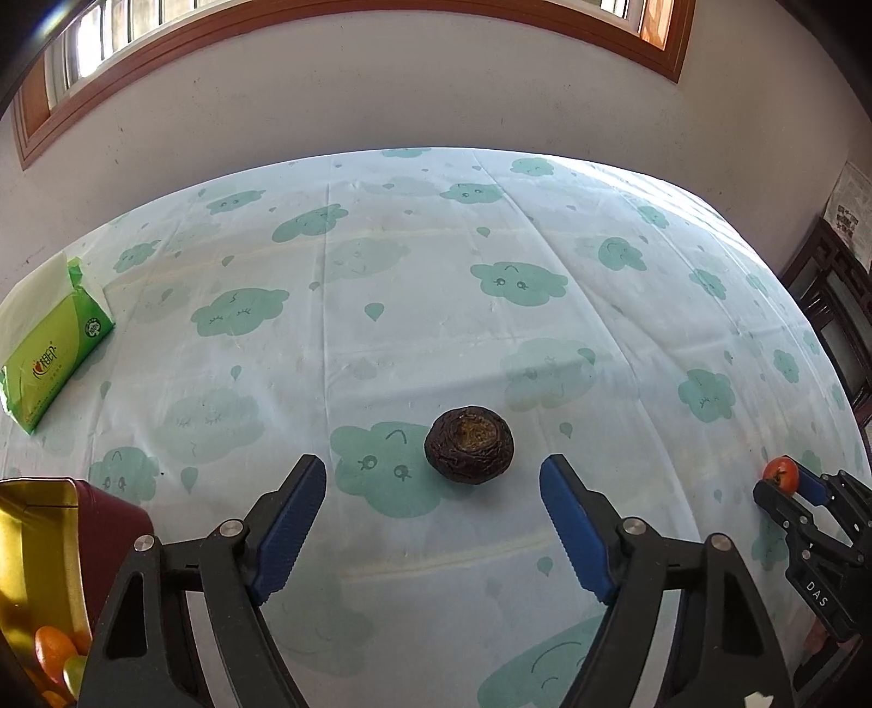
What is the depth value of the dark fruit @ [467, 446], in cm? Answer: Estimated at 13.0 centimeters.
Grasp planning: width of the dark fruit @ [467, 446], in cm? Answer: Maybe 3.7 centimeters.
